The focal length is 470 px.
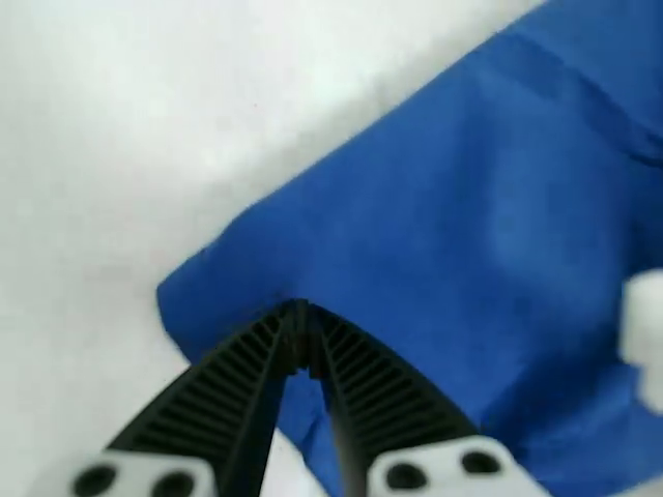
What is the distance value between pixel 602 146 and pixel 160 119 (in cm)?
12.8

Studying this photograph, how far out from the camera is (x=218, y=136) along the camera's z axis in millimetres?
140

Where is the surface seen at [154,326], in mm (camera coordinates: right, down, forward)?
(-59, 26, 158)

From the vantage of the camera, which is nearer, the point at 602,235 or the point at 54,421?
the point at 602,235

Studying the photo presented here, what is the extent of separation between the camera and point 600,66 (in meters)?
0.126

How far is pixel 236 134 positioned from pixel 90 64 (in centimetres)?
4.6

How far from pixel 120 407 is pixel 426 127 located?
14.0cm

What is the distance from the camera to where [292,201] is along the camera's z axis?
134 millimetres

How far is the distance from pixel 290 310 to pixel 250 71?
6.9 cm

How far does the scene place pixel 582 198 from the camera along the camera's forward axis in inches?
5.31

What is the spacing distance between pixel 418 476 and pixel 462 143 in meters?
0.090

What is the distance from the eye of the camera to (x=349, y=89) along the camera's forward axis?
13.6 centimetres

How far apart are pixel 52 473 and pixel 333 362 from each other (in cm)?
5.5

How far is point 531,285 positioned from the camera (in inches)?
5.49

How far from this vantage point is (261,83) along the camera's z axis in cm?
13.6

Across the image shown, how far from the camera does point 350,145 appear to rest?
131 millimetres

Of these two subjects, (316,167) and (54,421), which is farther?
(54,421)

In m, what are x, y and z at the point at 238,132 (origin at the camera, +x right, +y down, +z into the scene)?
(-0.028, -0.035, 0.140)

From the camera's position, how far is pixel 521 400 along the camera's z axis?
0.489 ft

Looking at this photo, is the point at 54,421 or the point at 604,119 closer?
the point at 604,119

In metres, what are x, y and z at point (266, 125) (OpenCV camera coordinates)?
(-0.019, -0.037, 0.139)
